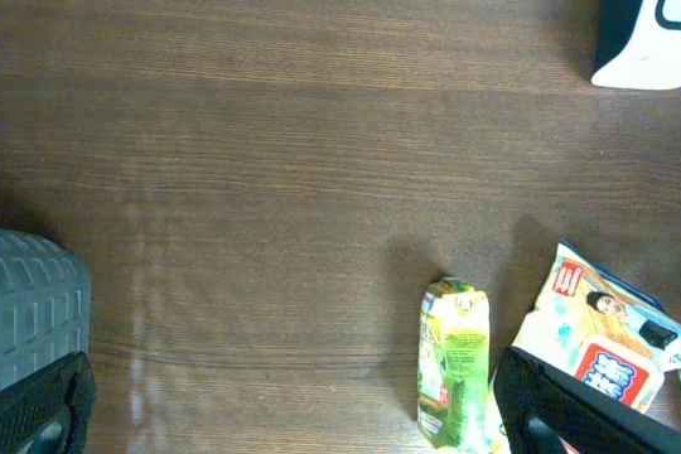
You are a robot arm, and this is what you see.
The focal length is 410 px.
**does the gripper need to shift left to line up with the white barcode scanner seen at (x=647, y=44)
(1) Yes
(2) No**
2

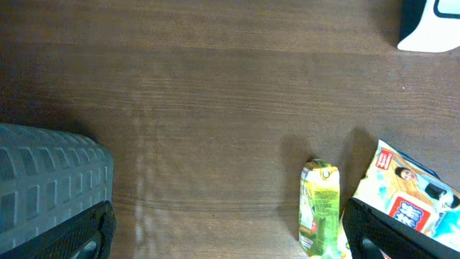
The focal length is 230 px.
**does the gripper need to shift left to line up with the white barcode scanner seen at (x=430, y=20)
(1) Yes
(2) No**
2

